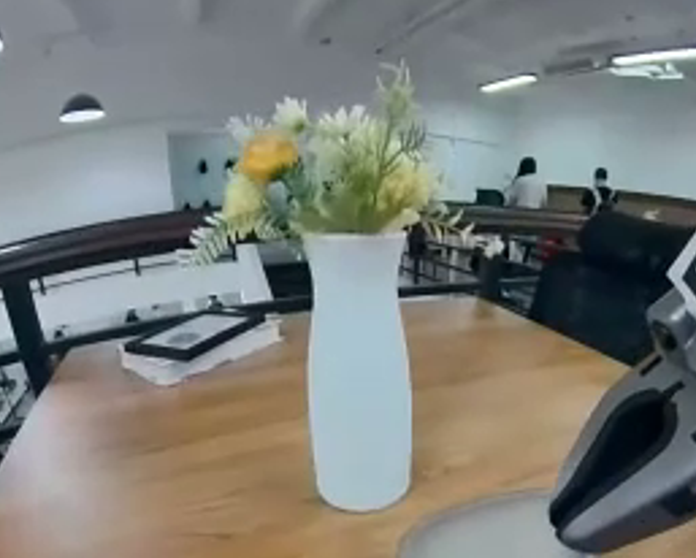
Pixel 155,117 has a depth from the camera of 622.3 cm.
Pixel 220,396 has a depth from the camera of 59.0 cm.
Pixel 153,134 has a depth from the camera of 640.8 cm.
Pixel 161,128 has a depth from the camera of 644.7 cm.
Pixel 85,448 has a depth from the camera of 47.1 cm.
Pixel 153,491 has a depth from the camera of 38.2 cm.
